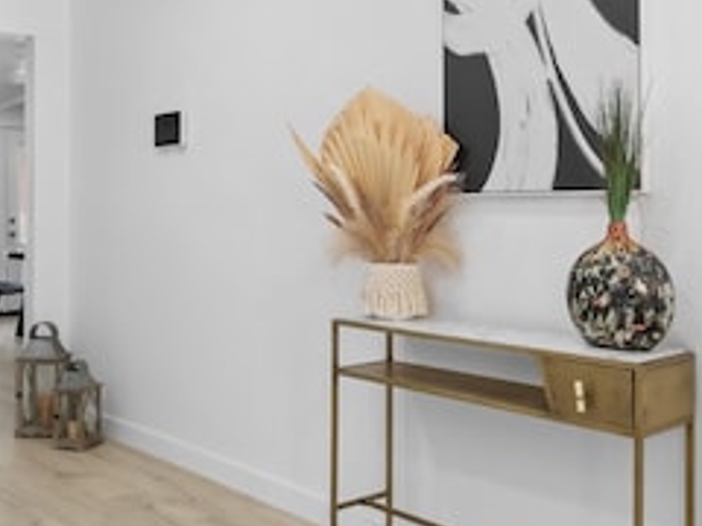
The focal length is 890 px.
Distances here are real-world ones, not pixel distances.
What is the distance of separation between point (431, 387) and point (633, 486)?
1.81 ft

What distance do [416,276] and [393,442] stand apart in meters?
0.61

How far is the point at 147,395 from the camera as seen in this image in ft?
13.9

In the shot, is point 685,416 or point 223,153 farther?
point 223,153

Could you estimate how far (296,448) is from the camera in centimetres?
344

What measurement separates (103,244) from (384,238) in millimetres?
2231

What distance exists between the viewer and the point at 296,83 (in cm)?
336

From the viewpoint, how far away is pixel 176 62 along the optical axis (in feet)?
12.9

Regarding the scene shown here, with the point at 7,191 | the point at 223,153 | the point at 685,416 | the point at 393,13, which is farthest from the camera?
the point at 7,191

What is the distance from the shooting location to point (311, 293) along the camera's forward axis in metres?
3.34

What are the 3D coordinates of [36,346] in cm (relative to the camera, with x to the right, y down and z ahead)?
(-161, 42, 439)

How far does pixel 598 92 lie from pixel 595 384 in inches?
30.4

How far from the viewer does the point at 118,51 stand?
4.30 m

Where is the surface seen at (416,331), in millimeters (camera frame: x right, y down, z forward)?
(169, 187, 2574)

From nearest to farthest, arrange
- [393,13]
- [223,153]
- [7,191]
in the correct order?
[393,13], [223,153], [7,191]

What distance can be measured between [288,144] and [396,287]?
93cm

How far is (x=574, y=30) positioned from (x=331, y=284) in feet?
4.12

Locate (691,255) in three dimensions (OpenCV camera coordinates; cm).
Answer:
(80, -3, 229)

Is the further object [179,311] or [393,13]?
[179,311]

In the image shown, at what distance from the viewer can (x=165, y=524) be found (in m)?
3.27

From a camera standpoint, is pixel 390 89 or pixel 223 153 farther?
pixel 223 153

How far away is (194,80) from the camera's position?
12.6 ft

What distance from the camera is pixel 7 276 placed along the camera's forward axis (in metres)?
9.41
